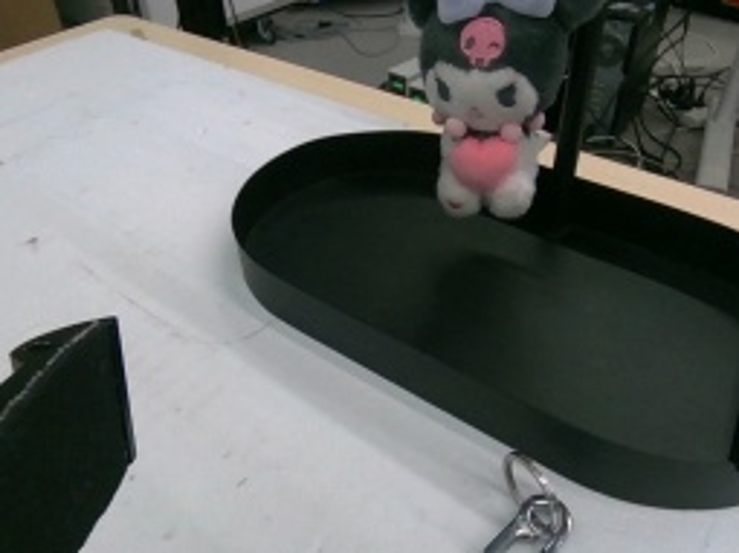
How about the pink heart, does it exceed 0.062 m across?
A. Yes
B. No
B. No
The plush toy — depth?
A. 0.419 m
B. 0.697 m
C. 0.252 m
C. 0.252 m
